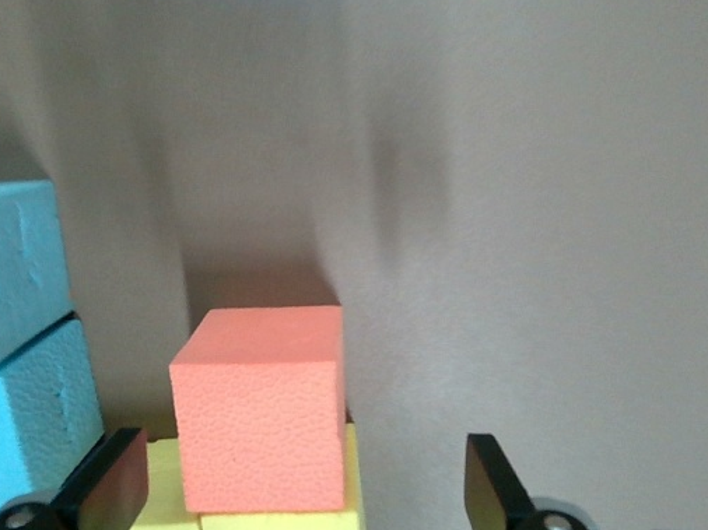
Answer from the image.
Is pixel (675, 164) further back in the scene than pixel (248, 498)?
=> yes
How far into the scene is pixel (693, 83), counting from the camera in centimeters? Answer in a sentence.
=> The depth is 21.8 cm.
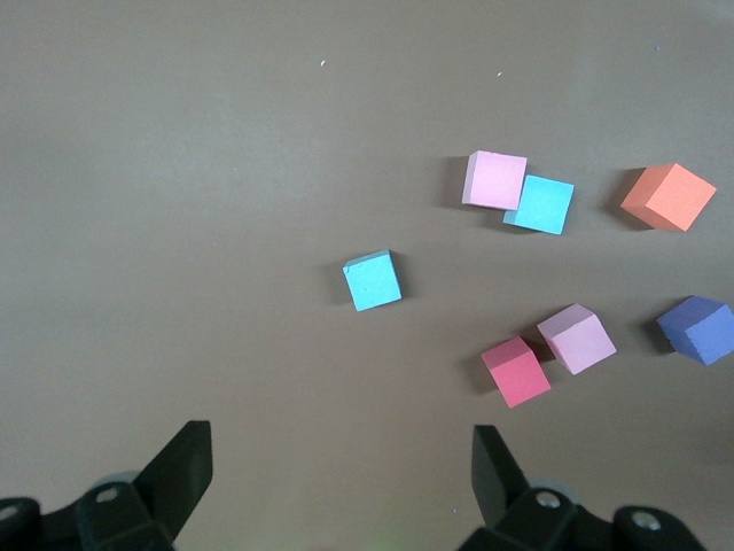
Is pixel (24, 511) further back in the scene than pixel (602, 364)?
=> no
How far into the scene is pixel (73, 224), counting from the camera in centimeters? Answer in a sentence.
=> The depth is 62.1 cm.
